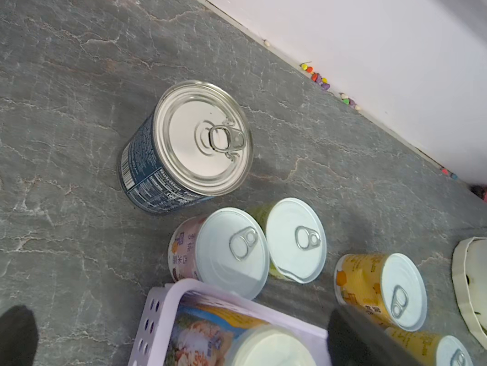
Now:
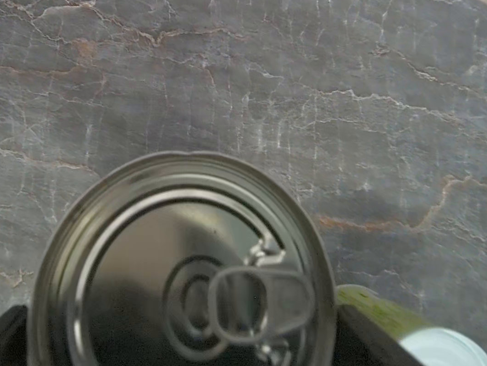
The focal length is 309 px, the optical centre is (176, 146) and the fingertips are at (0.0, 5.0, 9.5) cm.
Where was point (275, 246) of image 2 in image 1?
[232, 121]
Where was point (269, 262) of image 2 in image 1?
[230, 126]
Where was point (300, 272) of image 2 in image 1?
[240, 130]
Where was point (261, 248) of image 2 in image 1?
[227, 121]
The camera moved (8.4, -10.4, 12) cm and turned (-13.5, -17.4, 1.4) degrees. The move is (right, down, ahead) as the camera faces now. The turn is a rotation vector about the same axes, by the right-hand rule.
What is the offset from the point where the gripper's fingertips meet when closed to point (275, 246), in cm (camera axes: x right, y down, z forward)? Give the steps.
Match in image 1: (232, 121)
Lens distortion: small
With the camera's turn undone = (232, 121) rotated by (13.5, 17.4, -1.4) degrees = (343, 34)
Shift in y = 34 - 246 = -212 px
Pixels from centre = 34 - 146 = -112 px
Depth = (focal length × move down - pixels from centre × move ahead) / shift = (309 × (-10.4) - (-112) × 12) / (-212) = (-3213.6 - (-1344)) / (-212) = -1869.6 / (-212) = 8.8 cm
Right of the camera ≈ 2.8 cm
Down from the camera ≈ 2.7 cm
From the fingertips = (right, down, depth) - fingertips = (2.8, 2.7, 8.8) - (0.0, 5.0, 9.5) = (2.8, -2.3, -0.7) cm
Between the fingers? no
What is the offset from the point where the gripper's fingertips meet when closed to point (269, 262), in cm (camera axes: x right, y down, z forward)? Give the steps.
Match in image 1: (230, 126)
Lens distortion: small
With the camera's turn undone = (230, 126) rotated by (13.5, 17.4, -1.4) degrees = (340, 40)
Shift in y = 40 - 262 = -222 px
Pixels from centre = 40 - 146 = -106 px
Depth = (focal length × move down - pixels from centre × move ahead) / shift = (309 × (-10.4) - (-106) × 12) / (-222) = (-3213.6 - (-1272)) / (-222) = -1941.6 / (-222) = 8.7 cm
Right of the camera ≈ 2.6 cm
Down from the camera ≈ 3.1 cm
From the fingertips = (right, down, depth) - fingertips = (2.6, 3.1, 8.7) - (0.0, 5.0, 9.5) = (2.6, -1.9, -0.8) cm
Between the fingers? no
